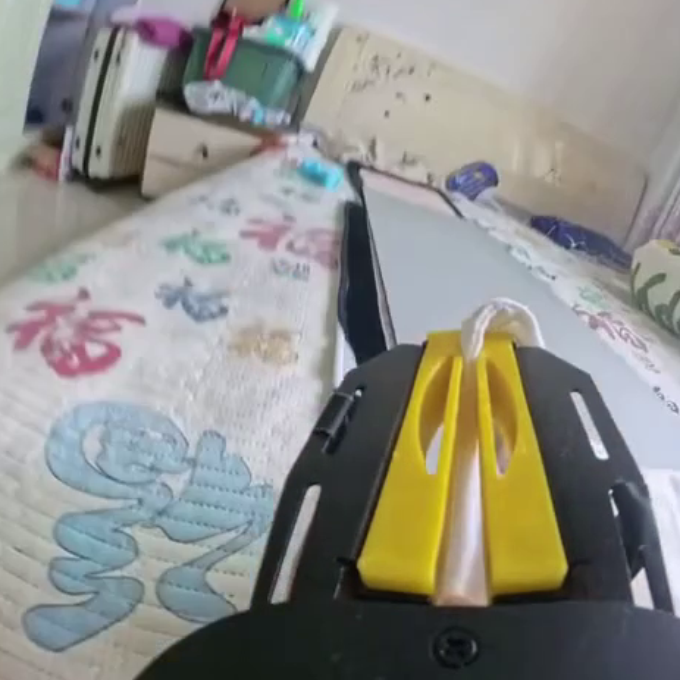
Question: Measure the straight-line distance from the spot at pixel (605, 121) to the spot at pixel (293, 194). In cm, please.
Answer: 363.0 cm

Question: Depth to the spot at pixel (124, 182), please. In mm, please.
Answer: 3457 mm

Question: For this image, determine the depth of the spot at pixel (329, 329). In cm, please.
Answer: 88.8 cm

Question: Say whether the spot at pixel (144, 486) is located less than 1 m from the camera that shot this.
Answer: yes

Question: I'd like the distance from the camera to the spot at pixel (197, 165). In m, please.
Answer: 2.962 m

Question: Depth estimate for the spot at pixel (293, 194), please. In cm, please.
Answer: 184.1 cm

